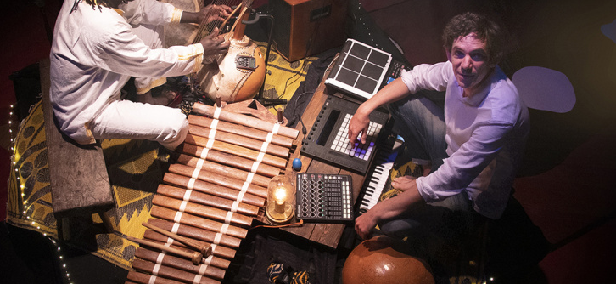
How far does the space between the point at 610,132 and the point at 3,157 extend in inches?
199

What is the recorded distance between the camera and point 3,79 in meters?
4.68

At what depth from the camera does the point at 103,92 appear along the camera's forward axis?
373cm

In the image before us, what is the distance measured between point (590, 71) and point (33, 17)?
520 cm

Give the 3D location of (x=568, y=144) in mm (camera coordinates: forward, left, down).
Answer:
(3566, -1908, 22)

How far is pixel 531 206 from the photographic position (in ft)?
12.0

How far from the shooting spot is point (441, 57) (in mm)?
4576

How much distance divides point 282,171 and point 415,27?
233 cm

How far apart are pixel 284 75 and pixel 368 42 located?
0.91 metres

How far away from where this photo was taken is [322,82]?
4.17 meters

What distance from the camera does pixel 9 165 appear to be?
433cm

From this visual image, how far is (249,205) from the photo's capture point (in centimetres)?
354

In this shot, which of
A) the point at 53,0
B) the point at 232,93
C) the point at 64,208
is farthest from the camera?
the point at 53,0

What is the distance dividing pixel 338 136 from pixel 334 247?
87 centimetres

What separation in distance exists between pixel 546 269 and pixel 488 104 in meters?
1.69

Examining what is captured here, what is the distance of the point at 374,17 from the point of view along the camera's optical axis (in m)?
5.36

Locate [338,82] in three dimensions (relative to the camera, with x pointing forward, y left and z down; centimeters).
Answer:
(397, -25, -49)

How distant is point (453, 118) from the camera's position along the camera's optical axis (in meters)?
3.14

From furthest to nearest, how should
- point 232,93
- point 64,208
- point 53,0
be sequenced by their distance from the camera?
point 53,0 → point 232,93 → point 64,208

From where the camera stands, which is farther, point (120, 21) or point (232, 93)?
point (232, 93)

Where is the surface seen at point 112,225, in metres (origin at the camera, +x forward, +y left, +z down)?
(4.07, 1.70, 0.73)

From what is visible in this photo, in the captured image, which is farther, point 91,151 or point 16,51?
point 16,51

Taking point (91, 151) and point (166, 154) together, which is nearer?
point (91, 151)
